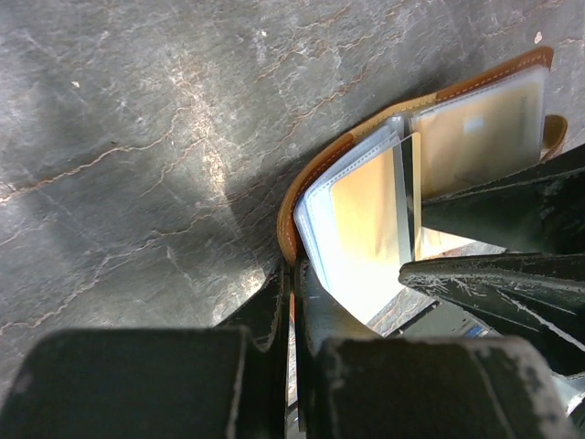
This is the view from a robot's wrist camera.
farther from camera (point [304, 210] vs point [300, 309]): Point [304, 210].
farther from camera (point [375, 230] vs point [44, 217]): Point [375, 230].
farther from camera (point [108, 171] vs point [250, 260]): Point [250, 260].
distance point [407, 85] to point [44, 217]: 147 mm.
